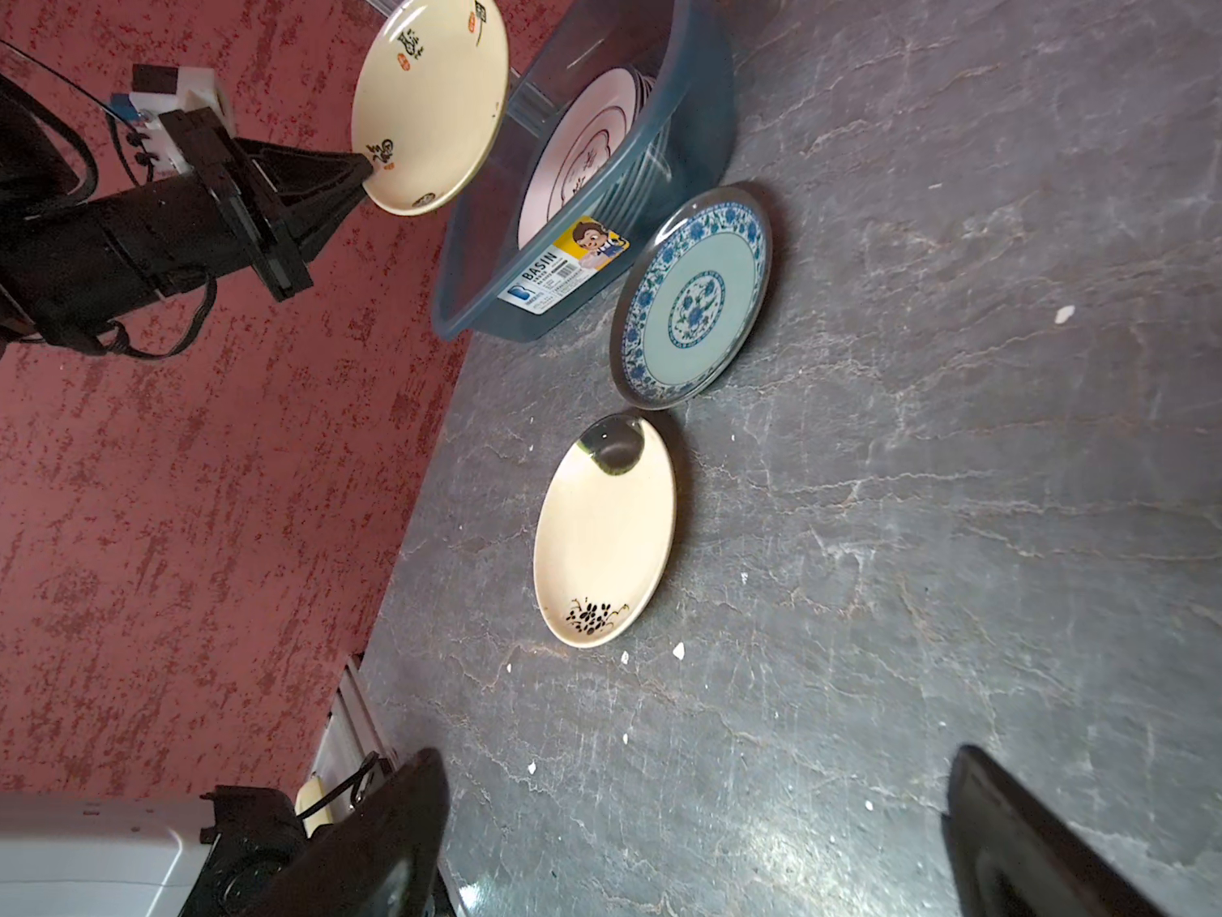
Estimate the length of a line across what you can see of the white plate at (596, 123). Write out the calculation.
Physical size: about 17.4 cm
Edges: (518, 231), (633, 73)
Size in pixels = sqrt((633 - 518)^2 + (231 - 73)^2) = 195 px
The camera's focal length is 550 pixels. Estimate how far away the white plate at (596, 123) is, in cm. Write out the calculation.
Depth = focal length * physical size / size in pixels = 550 * 17.4 / 195 = 49.1 cm
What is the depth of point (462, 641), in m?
0.504
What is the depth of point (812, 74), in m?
0.365
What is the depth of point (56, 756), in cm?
55.0
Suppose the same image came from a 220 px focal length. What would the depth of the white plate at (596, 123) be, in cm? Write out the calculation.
Depth = focal length * physical size / size in pixels = 220 * 17.4 / 195 = 19.6 cm
